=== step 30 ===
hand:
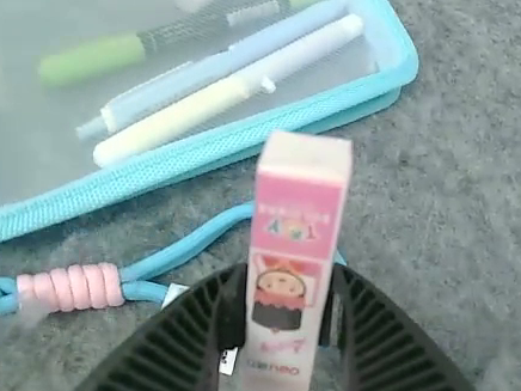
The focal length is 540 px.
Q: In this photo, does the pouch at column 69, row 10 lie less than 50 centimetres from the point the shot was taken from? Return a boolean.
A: True
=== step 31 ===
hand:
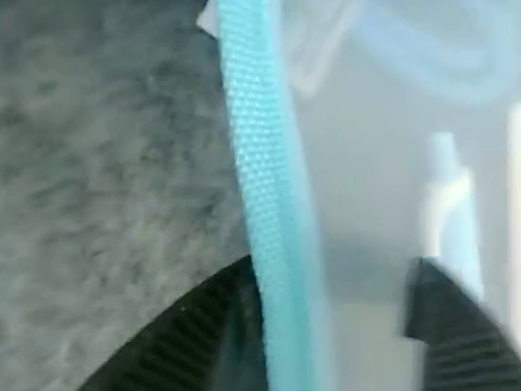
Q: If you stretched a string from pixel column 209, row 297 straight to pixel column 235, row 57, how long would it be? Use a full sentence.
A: As the crow flies, pixel column 209, row 297 to pixel column 235, row 57 is 5.0 centimetres.
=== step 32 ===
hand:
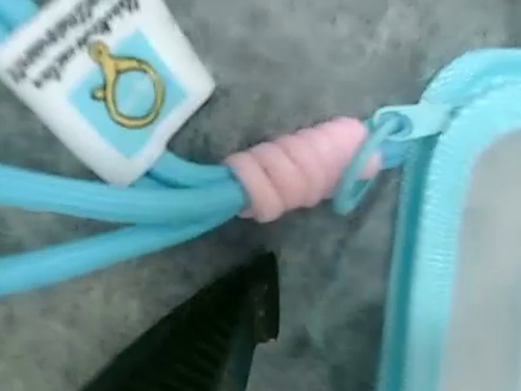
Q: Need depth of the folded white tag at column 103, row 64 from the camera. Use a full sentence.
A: The folded white tag at column 103, row 64 lies at roughly 9.4 centimetres from the camera.
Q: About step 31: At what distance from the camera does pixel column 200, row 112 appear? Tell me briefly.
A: The depth of pixel column 200, row 112 is 11.7 centimetres.
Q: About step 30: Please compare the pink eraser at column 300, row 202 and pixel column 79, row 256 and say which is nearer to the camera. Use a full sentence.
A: Of the two, the pink eraser at column 300, row 202 and pixel column 79, row 256, the one nearest the camera is the pink eraser at column 300, row 202.
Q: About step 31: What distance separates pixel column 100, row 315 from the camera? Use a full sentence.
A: The estimated depth of pixel column 100, row 315 from the camera is 11.7 centimetres.
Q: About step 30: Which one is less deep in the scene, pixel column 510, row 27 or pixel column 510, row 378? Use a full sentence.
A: In the depth comparison of pixel column 510, row 27 and pixel column 510, row 378, the closer one is pixel column 510, row 378.
